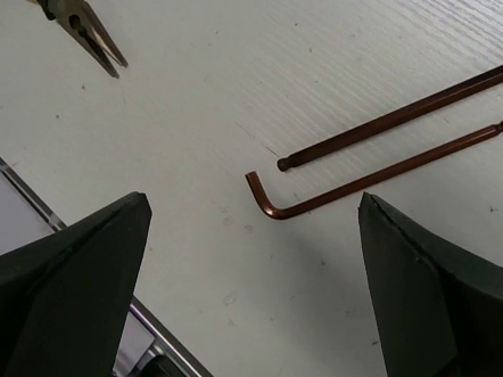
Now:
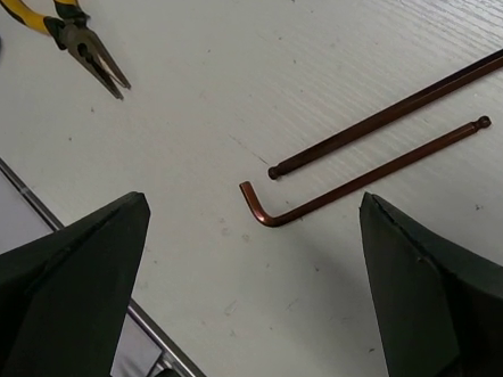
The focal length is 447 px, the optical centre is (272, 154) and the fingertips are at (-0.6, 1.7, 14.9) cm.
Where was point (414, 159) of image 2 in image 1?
[432, 158]
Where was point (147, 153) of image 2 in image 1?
[144, 136]
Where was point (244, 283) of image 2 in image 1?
[245, 273]
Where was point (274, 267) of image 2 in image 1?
[278, 258]
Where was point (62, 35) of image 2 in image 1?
[51, 4]
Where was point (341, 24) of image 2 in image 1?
[363, 14]
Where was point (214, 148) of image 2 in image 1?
[219, 135]
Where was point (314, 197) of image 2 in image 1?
[324, 191]
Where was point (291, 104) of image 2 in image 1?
[305, 94]
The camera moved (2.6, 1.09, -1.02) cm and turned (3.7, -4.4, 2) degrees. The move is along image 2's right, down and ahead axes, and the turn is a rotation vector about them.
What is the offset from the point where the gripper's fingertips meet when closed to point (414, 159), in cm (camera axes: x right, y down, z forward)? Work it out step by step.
Same point in image 1: (432, 158)
Lens distortion: small
With the camera's turn undone = (432, 158) rotated by (-3.7, 4.4, -2) degrees = (473, 181)
Shift in x = 473 − 414 = 59 px
Pixels from centre = 473 − 272 = 201 px
Depth = (focal length × move right − pixels from centre × move ahead) ÷ shift = (447 × 2.6 − 201 × (-1.02)) ÷ 59 = (1162.2 − (-205.02)) ÷ 59 = 1367.22 ÷ 59 = 23.2 cm
Right of the camera = (x − centre x) × depth ÷ focal length = (414 − 272) × 23.2 ÷ 447 = 7.4 cm
Down from the camera = (y − centre y) × depth ÷ focal length = (159 − 154) × 23.2 ÷ 447 = 0.3 cm
From the fingertips = (right, down, depth) − fingertips = (7.4, 0.3, 23.2) − (-0.6, 1.7, 14.9) = (8.0, -1.4, 8.3) cm
If I closed now, would that point be between the fingertips? no
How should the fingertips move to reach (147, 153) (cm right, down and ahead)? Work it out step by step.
Same point in image 1: (144, 136)
Lens distortion: small
With the camera's turn undone = (144, 136) rotated by (-3.7, 4.4, -2) degrees = (180, 169)
Shift in x = 180 − 147 = 33 px
Pixels from centre = 180 − 272 = -92 px
Depth = (focal length × move right − pixels from centre × move ahead) ÷ shift = (447 × 2.6 − (-92) × (-1.02)) ÷ 33 = (1162.2 − 93.84) ÷ 33 = 1068.36 ÷ 33 = 32.4 cm
Right of the camera = (x − centre x) × depth ÷ focal length = (147 − 272) × 32.4 ÷ 447 = -9.1 cm
Down from the camera = (y − centre y) × depth ÷ focal length = (153 − 154) × 32.4 ÷ 447 = -0.1 cm
From the fingertips = (right, down, depth) − fingertips = (-9.1, -0.1, 32.4) − (-0.6, 1.7, 14.9) = (-8.5, -1.8, 17.5) cm
If I closed now, would that point be between the fingertips? no
